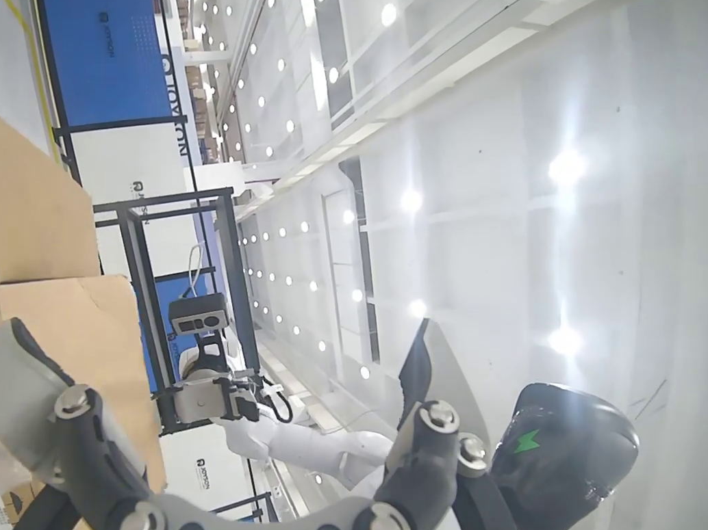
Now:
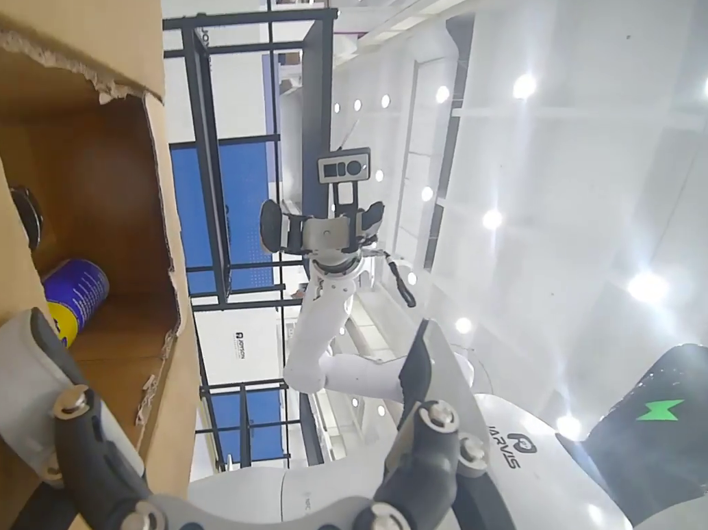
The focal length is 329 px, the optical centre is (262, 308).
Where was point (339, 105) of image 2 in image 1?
[267, 234]
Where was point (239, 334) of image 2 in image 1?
[200, 461]
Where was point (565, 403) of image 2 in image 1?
hidden
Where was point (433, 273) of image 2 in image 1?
[382, 364]
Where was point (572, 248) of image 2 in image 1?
[489, 320]
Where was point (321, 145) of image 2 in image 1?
[239, 277]
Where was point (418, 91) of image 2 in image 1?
[328, 216]
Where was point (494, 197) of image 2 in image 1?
[414, 290]
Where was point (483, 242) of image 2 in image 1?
[415, 328]
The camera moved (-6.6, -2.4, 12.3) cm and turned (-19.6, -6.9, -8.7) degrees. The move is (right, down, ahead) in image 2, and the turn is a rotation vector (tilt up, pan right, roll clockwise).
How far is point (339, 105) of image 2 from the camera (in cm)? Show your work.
Match in image 1: (267, 234)
Lens distortion: small
Corrected for the turn = (267, 234) rotated by (19.6, 6.9, 8.7) degrees = (334, 104)
Parallax in x = 334 − 339 = -5 px, too small to triangulate
Depth ≈ 618.9 cm
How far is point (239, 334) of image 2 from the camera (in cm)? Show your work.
Match in image 1: (200, 461)
Lens distortion: small
Corrected for the turn = (200, 461) rotated by (19.6, 6.9, 8.7) degrees = (232, 331)
Parallax in x = 232 − 239 = -7 px, too small to triangulate
Depth ≈ 372.7 cm
